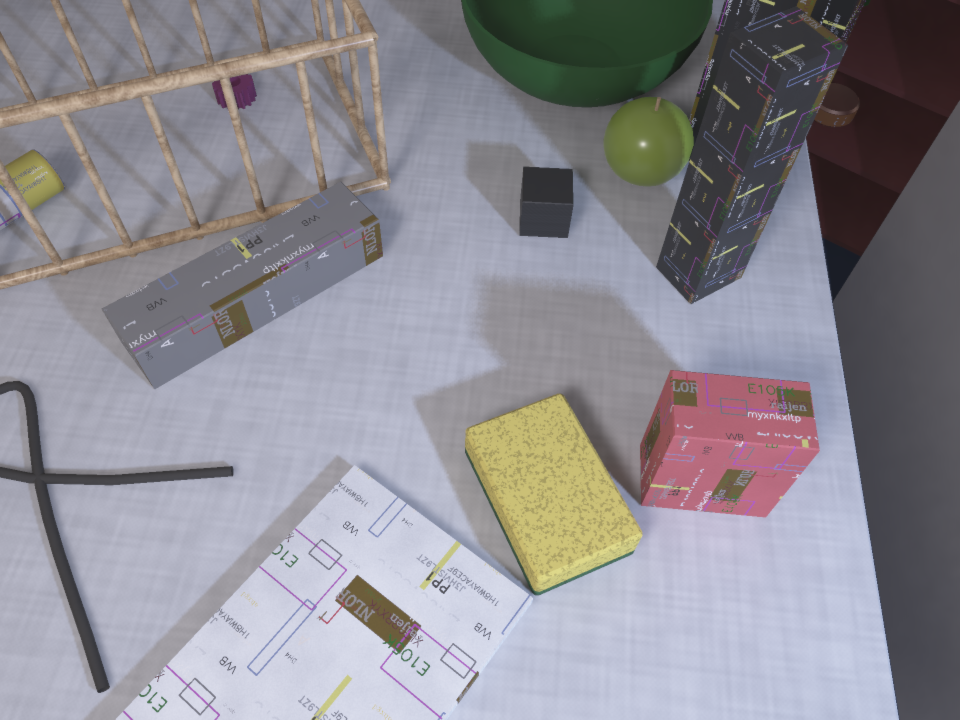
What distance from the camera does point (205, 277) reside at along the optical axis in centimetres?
51.4

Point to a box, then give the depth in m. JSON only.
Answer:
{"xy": [747, 147], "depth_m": 0.446}

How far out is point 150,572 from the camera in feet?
1.478

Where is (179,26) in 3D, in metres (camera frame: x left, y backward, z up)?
(0.259, -0.712, 0.287)

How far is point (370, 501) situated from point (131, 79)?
41.9 centimetres

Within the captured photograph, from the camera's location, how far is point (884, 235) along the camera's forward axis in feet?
4.241

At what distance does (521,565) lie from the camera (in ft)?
1.484

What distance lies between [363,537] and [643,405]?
19.0 centimetres

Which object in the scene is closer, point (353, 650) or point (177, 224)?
point (353, 650)

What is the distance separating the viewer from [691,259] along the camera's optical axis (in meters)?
0.536

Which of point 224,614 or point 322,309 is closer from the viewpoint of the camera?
point 224,614

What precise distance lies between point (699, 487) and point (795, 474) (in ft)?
0.165

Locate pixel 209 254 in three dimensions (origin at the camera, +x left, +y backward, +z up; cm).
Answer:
(17.1, -52.4, 6.7)

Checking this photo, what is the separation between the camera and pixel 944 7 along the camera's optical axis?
1.403 m

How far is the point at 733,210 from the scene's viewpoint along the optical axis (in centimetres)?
48.7

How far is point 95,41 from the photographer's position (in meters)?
0.698

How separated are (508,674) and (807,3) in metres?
0.427
